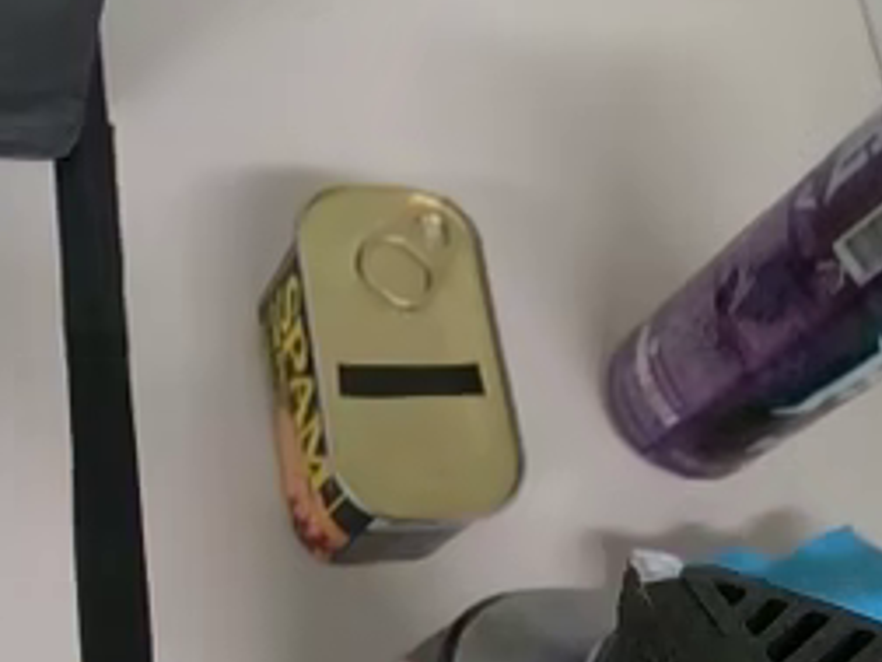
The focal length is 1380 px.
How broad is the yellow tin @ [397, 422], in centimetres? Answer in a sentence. A gripper closing on the yellow tin @ [397, 422] needs an opening of about 6.4 cm.
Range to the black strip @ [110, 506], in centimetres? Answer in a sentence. The camera is separated from the black strip @ [110, 506] by 39.4 cm.
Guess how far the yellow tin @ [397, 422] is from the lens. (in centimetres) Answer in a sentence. The camera is separated from the yellow tin @ [397, 422] by 37.2 cm.
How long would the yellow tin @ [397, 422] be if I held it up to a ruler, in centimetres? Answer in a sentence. In the real world, the longest dimension of the yellow tin @ [397, 422] is about 10.6 cm.
